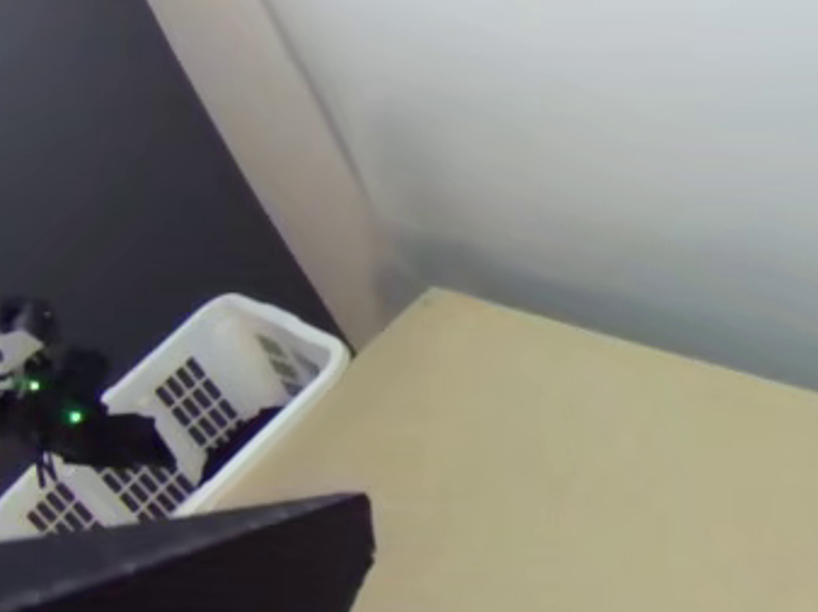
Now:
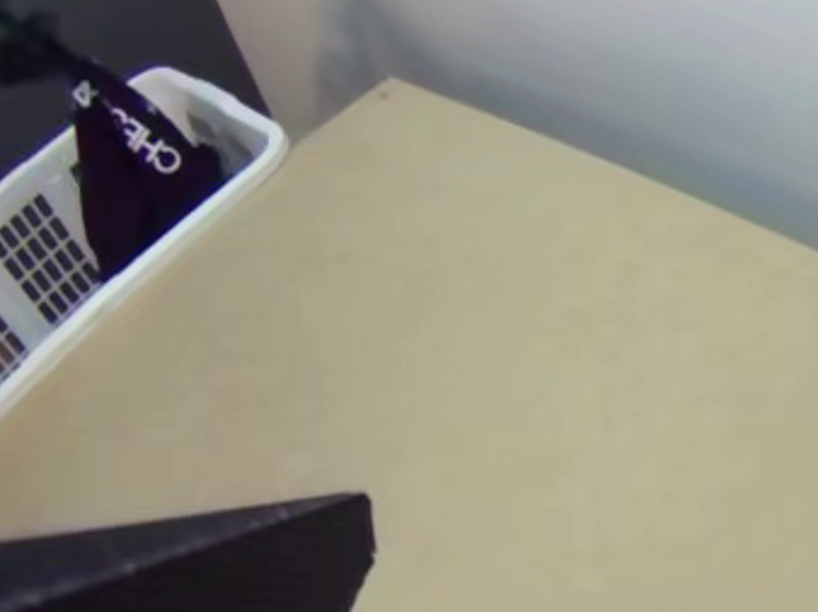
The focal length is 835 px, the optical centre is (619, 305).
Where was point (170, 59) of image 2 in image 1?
[236, 286]
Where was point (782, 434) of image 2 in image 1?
[784, 549]
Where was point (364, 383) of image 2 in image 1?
[429, 552]
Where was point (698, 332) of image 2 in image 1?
[707, 474]
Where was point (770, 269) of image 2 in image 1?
[768, 410]
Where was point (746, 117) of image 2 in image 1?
[745, 277]
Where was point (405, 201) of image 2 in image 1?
[454, 395]
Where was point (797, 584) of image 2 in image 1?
out of view
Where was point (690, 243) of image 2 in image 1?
[698, 398]
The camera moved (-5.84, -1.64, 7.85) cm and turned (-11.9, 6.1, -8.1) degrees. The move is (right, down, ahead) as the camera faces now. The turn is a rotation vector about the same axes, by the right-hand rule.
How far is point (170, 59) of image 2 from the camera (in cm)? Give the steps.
Same point in image 1: (236, 286)
Lens distortion: too large to triangulate
Depth by eye ≈ 143.6 cm
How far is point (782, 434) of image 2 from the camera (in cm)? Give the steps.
Same point in image 1: (784, 549)
Lens distortion: too large to triangulate
Depth by eye ≈ 46.1 cm
